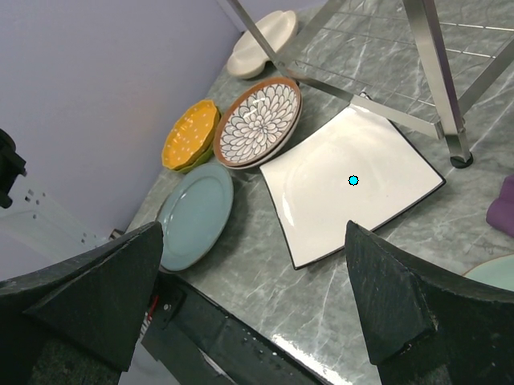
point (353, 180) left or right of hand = right
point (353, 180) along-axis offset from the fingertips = 21.6 cm
